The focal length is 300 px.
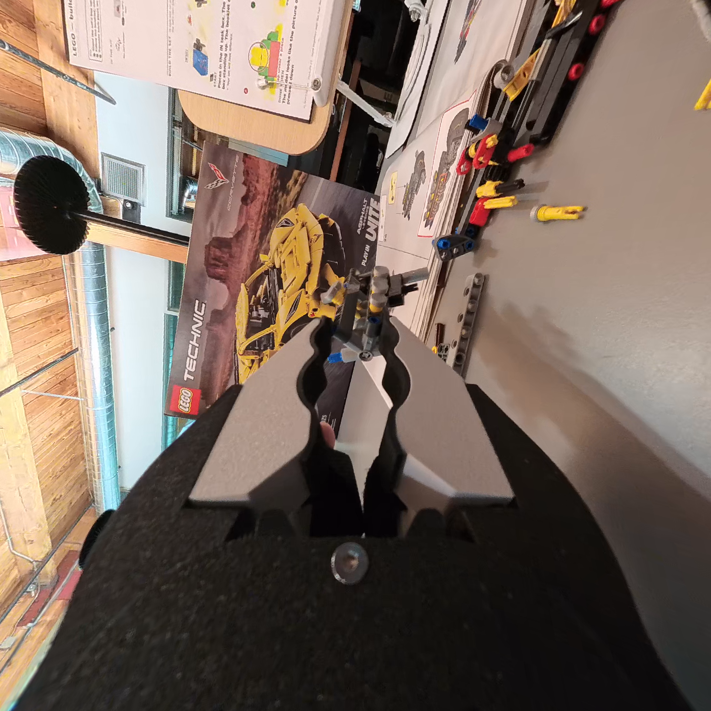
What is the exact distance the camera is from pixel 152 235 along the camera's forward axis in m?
1.412

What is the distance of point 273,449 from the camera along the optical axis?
74mm

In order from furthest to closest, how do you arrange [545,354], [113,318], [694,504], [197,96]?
[113,318], [197,96], [545,354], [694,504]

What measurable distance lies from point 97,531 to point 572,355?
3199 mm

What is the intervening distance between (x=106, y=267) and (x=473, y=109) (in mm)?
4545

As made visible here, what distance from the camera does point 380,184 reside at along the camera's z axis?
0.562 meters

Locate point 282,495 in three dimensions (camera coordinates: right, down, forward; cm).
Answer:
(-1.6, 3.1, 6.7)

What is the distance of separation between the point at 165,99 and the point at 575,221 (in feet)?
14.292

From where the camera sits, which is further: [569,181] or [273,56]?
[273,56]

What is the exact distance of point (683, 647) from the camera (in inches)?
2.76

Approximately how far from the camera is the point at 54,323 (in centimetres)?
349.2

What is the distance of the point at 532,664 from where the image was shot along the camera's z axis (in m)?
0.040

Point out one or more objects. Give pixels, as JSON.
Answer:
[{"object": "small grey sub-assembly", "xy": [365, 307]}]

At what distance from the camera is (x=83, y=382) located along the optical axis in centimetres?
395.6

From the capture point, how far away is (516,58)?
17.6 cm

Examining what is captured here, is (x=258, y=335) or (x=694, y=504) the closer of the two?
(x=694, y=504)

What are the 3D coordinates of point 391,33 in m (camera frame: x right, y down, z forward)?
(0.185, -1.635, 1.516)

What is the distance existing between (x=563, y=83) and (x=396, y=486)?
0.188 m
